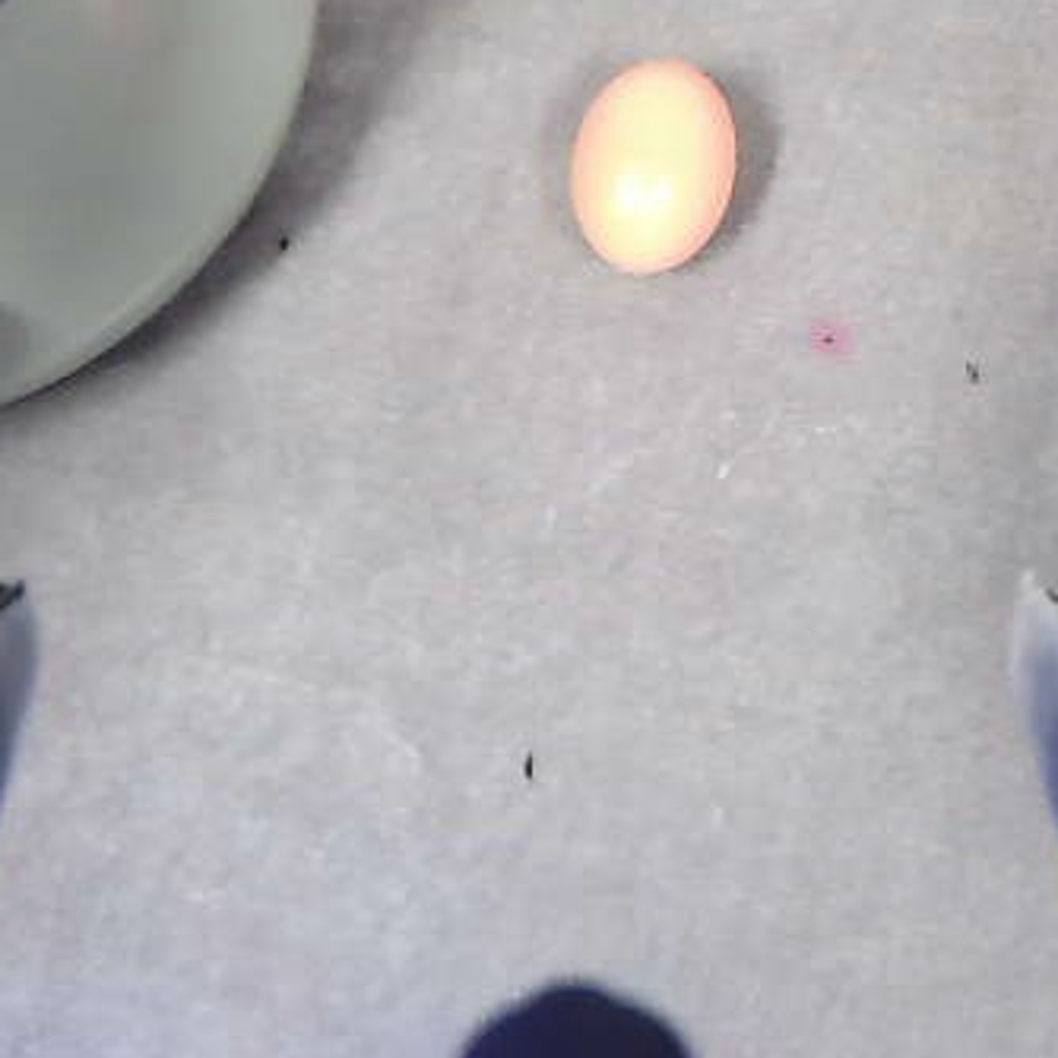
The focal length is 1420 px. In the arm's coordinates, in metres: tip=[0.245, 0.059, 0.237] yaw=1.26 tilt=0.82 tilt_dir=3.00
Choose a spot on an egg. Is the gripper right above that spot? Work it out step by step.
Egg: at (654, 144)
Where the gripper would land: (715, 853)
Offset right in the picture ≈ -0.006 m
Offset up in the picture ≈ 0.165 m
Picture right, in the arm's axes = (cos(yaw), sin(yaw)) = (cos(1.26), sin(1.26)) = (0.306, 0.952)
Picture up, in the arm's axes = (-sin(yaw), cos(yaw)) = (-0.952, 0.306)
Move = offset right * picture right + offset up * picture up = -0.006 * (0.306, 0.952) + 0.165 * (-0.952, 0.306) = (-0.159, 0.045) m
New position = tip + move = (0.245, 0.059) + (-0.159, 0.045) = (0.086, 0.104) m
Length of the move = sqrt((-0.159)^2 + 0.045^2) = 0.165 m
Lined up (within 0.02 m)? 0.165 >= 0.02, so no
